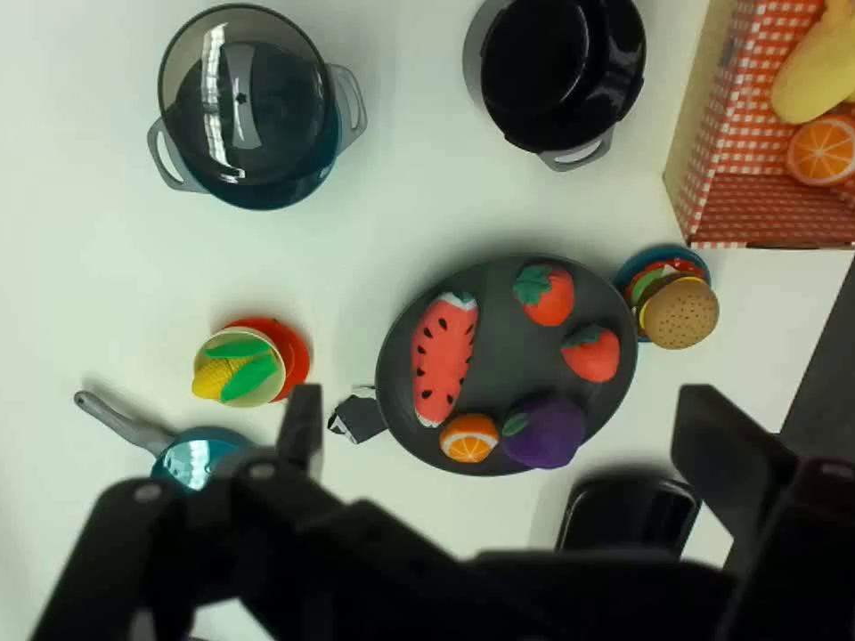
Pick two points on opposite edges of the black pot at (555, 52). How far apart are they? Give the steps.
Real size ≈ 12.3 cm
Edges: (468, 85), (641, 85)
Size in the image = 641 − 468 = 173 px
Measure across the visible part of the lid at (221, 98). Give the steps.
Real size ≈ 11.0 cm
Edges: (162, 111), (326, 78)
Size in the image = √((326 − 162)² + (111 − 78)²) = 167 px
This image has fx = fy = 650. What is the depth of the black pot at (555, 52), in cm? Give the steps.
Distance = focal length × real size ÷ size in the image = 650 × 12.3 ÷ 173 = 46.2 cm
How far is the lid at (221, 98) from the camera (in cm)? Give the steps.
Distance = focal length × real size ÷ size in the image = 650 × 11.0 ÷ 167 = 42.8 cm
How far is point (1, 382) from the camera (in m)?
0.614
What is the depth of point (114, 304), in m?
0.584
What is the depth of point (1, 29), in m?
0.471
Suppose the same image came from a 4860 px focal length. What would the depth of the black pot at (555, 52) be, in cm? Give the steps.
Distance = focal length × real size ÷ size in the image = 4860 × 12.3 ÷ 173 = 345.5 cm
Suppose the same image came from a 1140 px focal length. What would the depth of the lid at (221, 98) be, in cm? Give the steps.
Distance = focal length × real size ÷ size in the image = 1140 × 11.0 ÷ 167 = 75.1 cm
